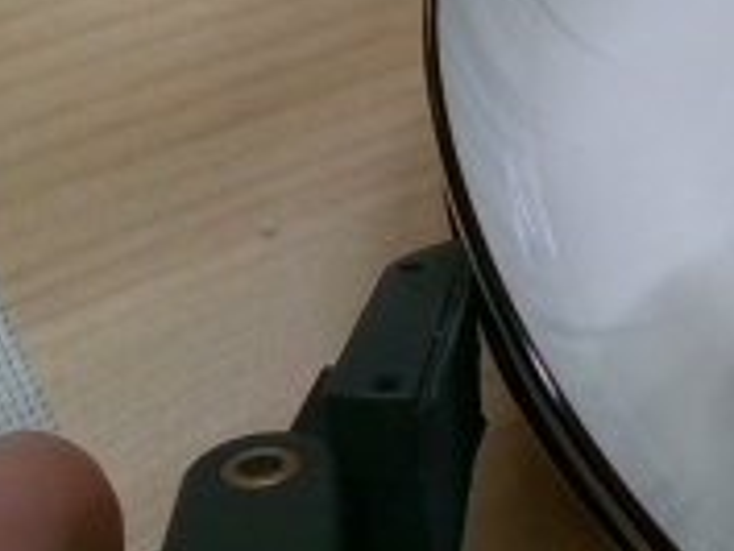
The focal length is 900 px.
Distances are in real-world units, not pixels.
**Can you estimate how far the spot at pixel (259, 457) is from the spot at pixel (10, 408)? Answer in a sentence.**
Taking depth into account, the spot at pixel (10, 408) and the spot at pixel (259, 457) are 7.1cm apart.

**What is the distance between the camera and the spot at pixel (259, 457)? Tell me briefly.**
The depth of the spot at pixel (259, 457) is 7.3cm.

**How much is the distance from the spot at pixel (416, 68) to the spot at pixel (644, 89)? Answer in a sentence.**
The 3D distance between the spot at pixel (416, 68) and the spot at pixel (644, 89) comes to 4.3cm.

